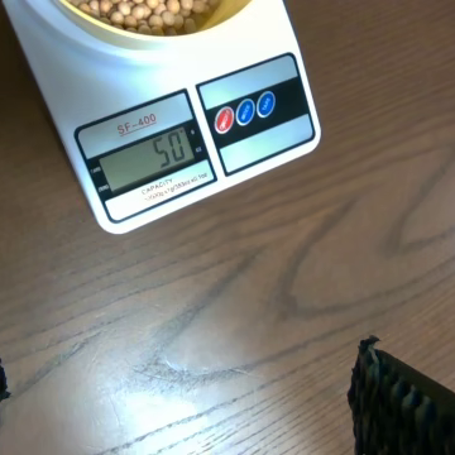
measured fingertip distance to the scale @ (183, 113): 16.7 cm
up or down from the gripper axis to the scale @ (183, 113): up
